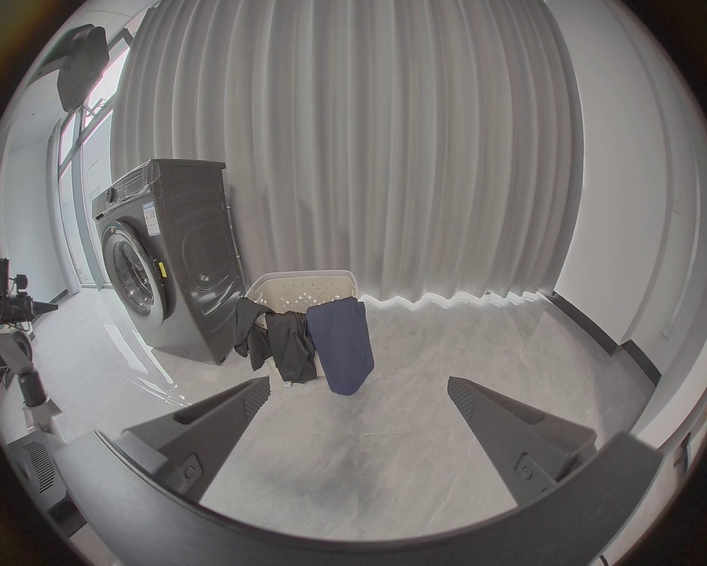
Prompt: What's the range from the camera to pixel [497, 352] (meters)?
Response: 0.774 m

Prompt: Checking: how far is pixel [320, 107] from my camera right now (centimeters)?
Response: 69.3 cm

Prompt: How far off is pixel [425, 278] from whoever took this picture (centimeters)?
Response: 110.4 cm

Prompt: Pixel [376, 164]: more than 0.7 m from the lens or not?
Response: Yes

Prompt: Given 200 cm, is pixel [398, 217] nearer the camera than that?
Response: Yes

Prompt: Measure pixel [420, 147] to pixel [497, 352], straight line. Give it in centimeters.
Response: 107.1 cm

